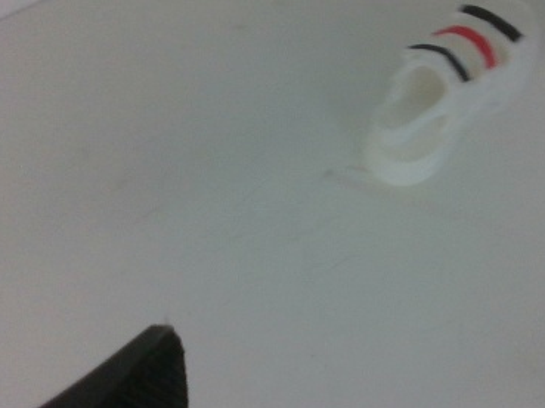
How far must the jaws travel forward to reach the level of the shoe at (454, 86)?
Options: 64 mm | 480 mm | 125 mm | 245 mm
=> 245 mm
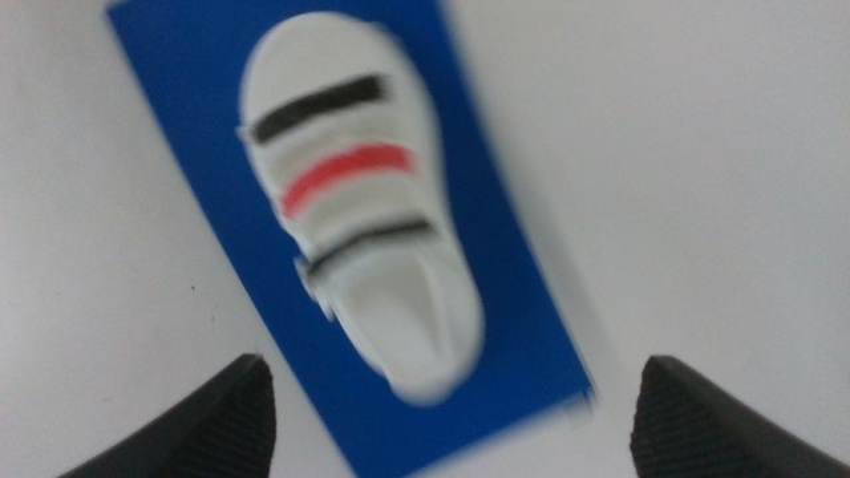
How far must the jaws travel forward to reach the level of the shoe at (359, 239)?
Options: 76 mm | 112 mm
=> 76 mm
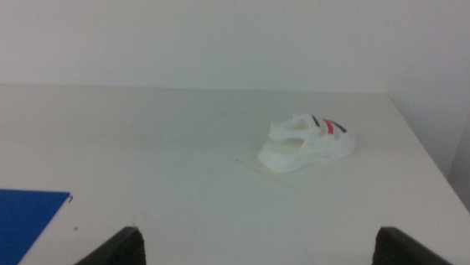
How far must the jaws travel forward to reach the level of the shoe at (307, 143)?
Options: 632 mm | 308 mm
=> 308 mm
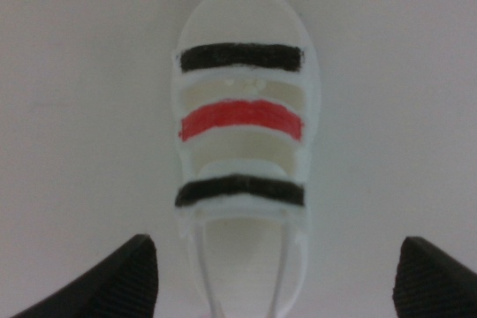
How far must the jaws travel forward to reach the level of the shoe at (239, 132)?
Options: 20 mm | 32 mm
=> 32 mm
